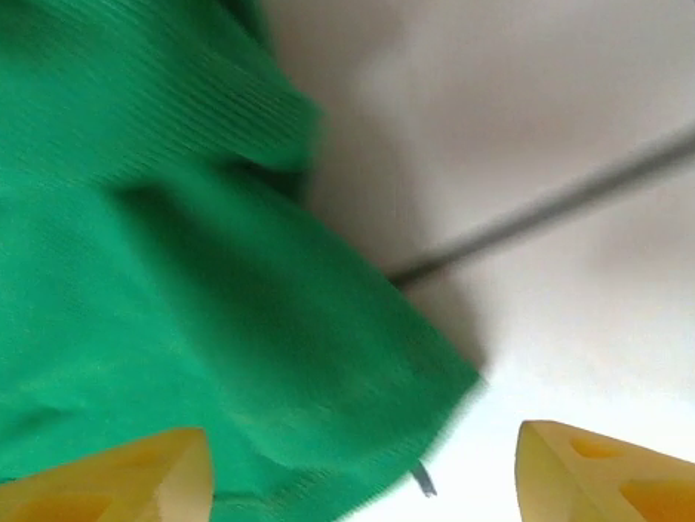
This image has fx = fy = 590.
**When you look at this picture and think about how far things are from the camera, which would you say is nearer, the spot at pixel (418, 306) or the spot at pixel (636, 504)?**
The spot at pixel (636, 504).

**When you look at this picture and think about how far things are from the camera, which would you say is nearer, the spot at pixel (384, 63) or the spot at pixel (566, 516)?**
The spot at pixel (566, 516).

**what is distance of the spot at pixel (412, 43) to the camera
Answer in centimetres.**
Around 13.0 centimetres.

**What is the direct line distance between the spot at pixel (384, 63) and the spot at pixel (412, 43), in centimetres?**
Around 0.8 centimetres.

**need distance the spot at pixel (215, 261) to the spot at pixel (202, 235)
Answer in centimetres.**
Around 0.6 centimetres.

